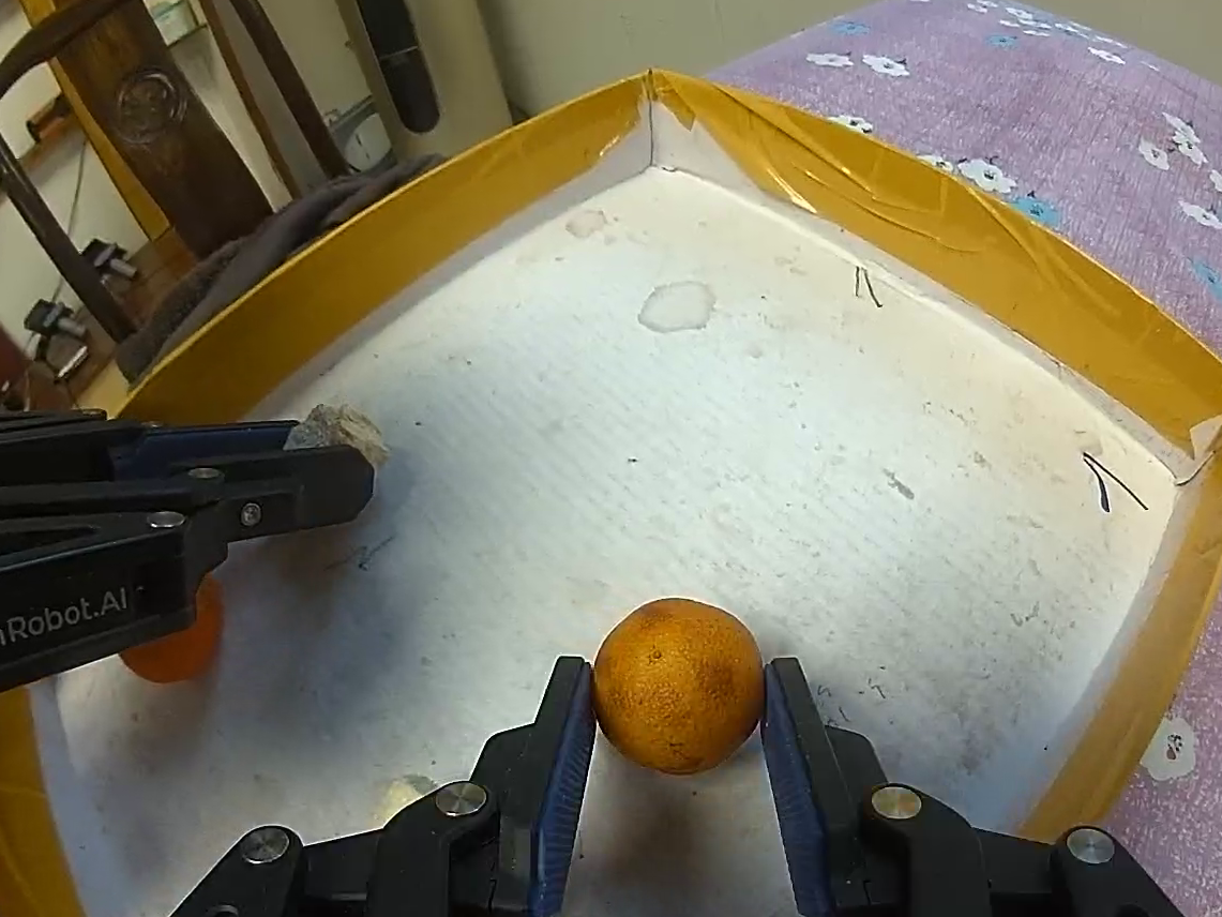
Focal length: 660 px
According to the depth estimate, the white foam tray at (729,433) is 6.5 in from the camera.
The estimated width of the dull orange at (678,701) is 1.2 in.
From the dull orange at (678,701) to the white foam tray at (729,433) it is 3.2 in.
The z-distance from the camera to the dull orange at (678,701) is 4.1 in.
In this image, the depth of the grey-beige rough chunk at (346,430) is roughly 6.1 in.
